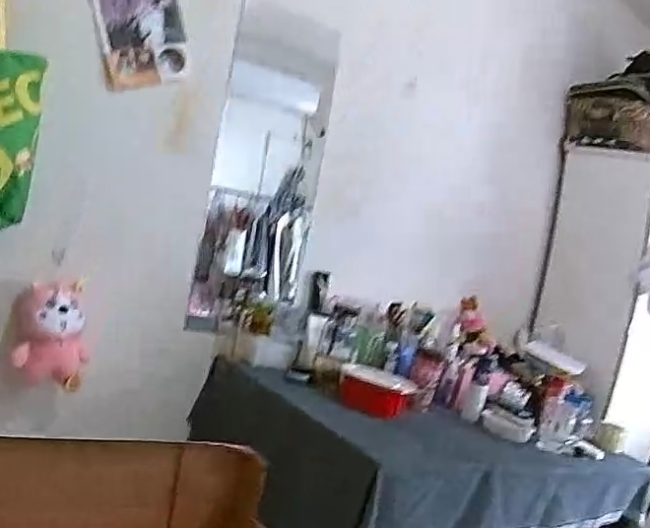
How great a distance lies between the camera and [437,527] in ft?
3.485

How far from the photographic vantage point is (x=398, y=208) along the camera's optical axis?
1.798 meters

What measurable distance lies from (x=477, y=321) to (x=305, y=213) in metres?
0.674

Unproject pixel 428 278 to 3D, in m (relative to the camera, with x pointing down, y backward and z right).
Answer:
(0.033, -1.898, 0.327)

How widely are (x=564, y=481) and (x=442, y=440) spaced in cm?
35.8

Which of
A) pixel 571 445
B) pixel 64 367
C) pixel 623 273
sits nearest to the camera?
pixel 64 367

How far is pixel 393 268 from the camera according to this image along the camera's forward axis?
5.947ft

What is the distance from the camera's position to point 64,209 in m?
1.278

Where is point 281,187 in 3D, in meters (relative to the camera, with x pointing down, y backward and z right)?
(-0.199, -1.577, -0.106)

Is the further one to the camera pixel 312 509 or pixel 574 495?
pixel 574 495

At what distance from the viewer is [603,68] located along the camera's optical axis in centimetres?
234.1

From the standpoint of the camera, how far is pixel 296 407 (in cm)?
118.6

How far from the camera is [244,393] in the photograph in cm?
135.3

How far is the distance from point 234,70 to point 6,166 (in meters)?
0.652

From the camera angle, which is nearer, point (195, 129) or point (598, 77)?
point (195, 129)

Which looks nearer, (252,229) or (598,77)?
(252,229)

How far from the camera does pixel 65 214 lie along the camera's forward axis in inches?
50.36

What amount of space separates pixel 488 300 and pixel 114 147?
133.2 cm

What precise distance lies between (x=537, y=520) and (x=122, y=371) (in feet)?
3.478

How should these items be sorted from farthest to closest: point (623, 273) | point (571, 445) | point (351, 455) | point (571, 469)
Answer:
point (623, 273)
point (571, 445)
point (571, 469)
point (351, 455)

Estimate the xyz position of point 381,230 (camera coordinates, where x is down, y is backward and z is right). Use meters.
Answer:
(-0.103, -1.772, 0.167)

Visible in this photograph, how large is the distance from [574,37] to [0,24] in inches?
81.51

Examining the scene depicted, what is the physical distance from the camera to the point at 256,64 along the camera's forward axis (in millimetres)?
1504
